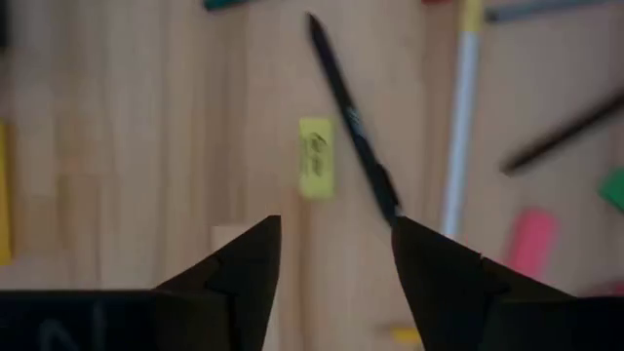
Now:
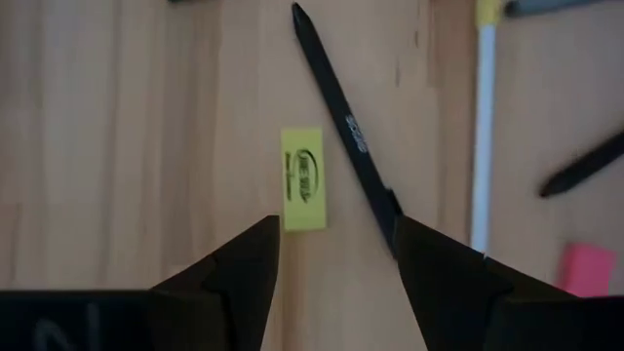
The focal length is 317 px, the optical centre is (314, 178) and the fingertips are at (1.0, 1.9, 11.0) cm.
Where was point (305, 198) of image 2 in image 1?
[318, 172]
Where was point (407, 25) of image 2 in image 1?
[403, 29]
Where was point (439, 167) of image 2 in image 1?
[423, 147]
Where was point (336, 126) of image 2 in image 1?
[343, 114]
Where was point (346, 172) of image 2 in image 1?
[350, 151]
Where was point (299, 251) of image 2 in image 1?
[312, 215]
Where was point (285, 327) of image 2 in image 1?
[300, 276]
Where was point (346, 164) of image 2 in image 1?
[350, 145]
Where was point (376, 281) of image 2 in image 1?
[372, 239]
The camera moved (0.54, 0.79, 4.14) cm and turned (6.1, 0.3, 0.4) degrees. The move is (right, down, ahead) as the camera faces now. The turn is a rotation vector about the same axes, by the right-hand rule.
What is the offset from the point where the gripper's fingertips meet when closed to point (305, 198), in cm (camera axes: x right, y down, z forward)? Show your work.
In image 1: (318, 172)
Lens distortion: small
Corrected for the turn = (318, 172) rotated by (-6.1, -0.3, -0.4) degrees = (316, 206)
Parallax in x = 316 − 305 = 11 px
Pixels from centre = 316 − 314 = 2 px
Depth = (focal length × move right − pixels from centre × move ahead) ÷ parallax = (317 × 0.54 − 2 × 4.14) ÷ 11 = (171.18 − 8.28) ÷ 11 = 162.9 ÷ 11 = 14.8 cm
Right of the camera = (x − centre x) × depth ÷ focal length = (305 − 314) × 14.8 ÷ 317 = -0.4 cm
Down from the camera = (y − centre y) × depth ÷ focal length = (198 − 178) × 14.8 ÷ 317 = 0.9 cm
Offset = (right, down, depth) − fingertips = (-0.4, 0.9, 14.8) − (1.0, 1.9, 11.0) = (-1.4, -1.0, 3.8) cm
Between the fingers? no
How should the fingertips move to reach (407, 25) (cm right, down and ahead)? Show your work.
In image 1: (403, 29)
Lens distortion: small
Corrected for the turn = (403, 29) rotated by (-6.1, -0.3, -0.4) degrees = (397, 68)
Parallax in y = 68 − 25 = 43 px
Pixels from centre = 68 − 178 = -110 px
Depth = (focal length × move down − pixels from centre × move ahead) ÷ parallax = (317 × 0.79 − (-110) × 4.14) ÷ 43 = (250.43 − (-455.4)) ÷ 43 = 705.83 ÷ 43 = 16.4 cm
Right of the camera = (x − centre x) × depth ÷ focal length = (407 − 314) × 16.4 ÷ 317 = 4.8 cm
Down from the camera = (y − centre y) × depth ÷ focal length = (25 − 178) × 16.4 ÷ 317 = -7.9 cm
Offset = (right, down, depth) − fingertips = (4.8, -7.9, 16.4) − (1.0, 1.9, 11.0) = (3.8, -9.8, 5.4) cm
Between the fingers? no
